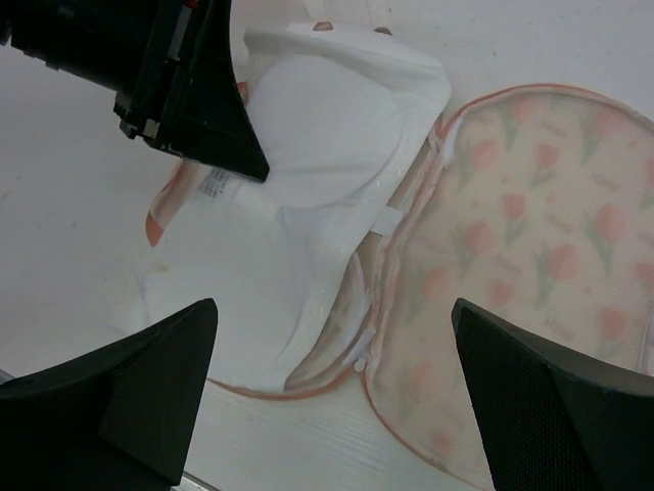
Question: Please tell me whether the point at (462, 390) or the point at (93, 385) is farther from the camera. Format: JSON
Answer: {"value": "point at (462, 390)"}

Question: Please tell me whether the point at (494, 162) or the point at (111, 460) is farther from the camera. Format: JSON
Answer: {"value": "point at (494, 162)"}

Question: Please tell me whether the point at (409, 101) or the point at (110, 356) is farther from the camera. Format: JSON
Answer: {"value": "point at (409, 101)"}

